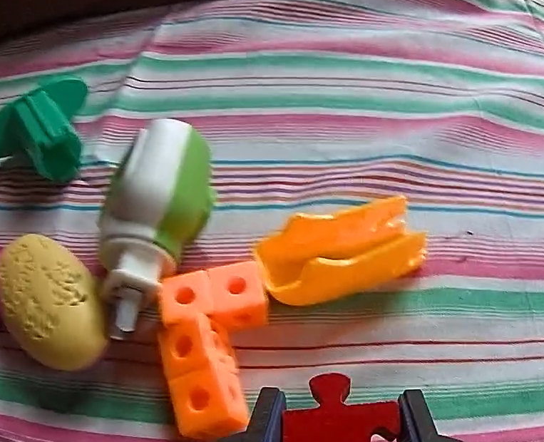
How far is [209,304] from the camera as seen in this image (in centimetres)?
15.4

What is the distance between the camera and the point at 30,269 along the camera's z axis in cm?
16.0

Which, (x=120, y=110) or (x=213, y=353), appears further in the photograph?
(x=120, y=110)

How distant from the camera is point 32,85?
11.47 inches

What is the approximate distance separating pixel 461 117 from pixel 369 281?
0.131 m

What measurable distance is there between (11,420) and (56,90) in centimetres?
18.2

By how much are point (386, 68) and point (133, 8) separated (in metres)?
0.232

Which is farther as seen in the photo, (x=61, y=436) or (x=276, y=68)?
(x=276, y=68)

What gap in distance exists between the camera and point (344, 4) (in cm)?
32.0

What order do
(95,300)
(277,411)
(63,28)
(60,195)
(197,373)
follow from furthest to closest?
(63,28)
(60,195)
(95,300)
(197,373)
(277,411)

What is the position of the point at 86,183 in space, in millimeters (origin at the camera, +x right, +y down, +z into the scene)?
(-101, -23, 223)

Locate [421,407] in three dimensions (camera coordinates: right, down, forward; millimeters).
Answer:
(36, 45, 96)

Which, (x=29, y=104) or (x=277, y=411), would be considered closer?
(x=277, y=411)

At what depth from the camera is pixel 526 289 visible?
170 millimetres

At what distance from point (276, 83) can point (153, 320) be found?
165mm

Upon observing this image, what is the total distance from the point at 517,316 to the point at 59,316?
184 mm

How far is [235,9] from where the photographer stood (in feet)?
1.024

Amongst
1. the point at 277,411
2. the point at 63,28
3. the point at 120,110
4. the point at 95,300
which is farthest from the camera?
the point at 63,28

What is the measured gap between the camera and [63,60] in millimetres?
309

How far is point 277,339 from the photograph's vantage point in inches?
6.46

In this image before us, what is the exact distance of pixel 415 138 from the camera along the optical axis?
228 mm

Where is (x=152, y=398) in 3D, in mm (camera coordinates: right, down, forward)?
(-47, 65, 152)

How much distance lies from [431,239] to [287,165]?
8.0 cm
